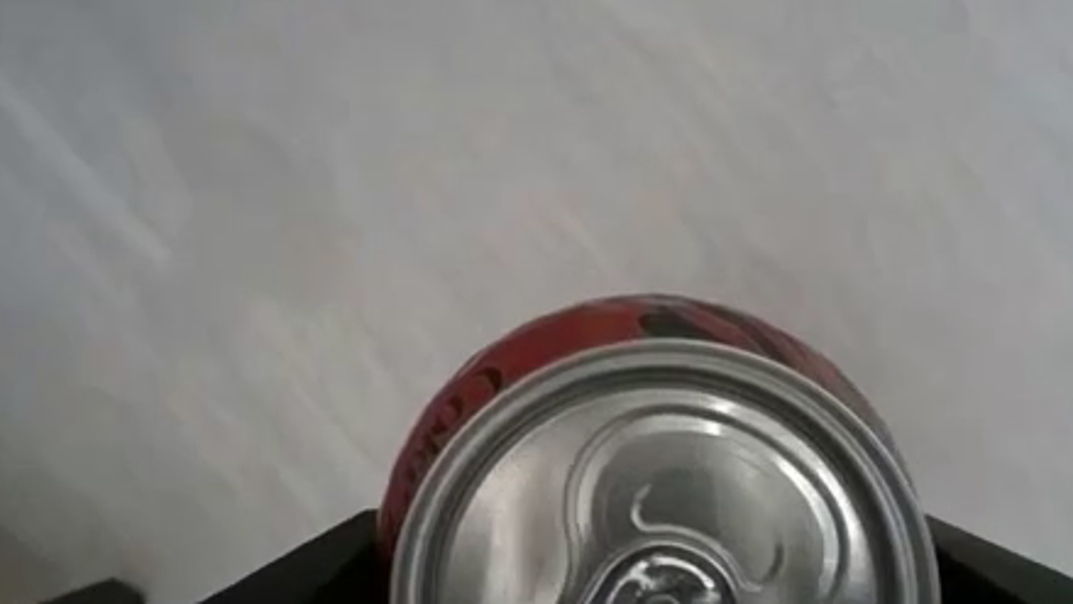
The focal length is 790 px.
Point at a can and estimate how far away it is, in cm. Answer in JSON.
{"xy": [656, 539], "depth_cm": 7.9}
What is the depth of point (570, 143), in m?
0.202
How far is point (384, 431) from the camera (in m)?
0.207
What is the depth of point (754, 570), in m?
0.079
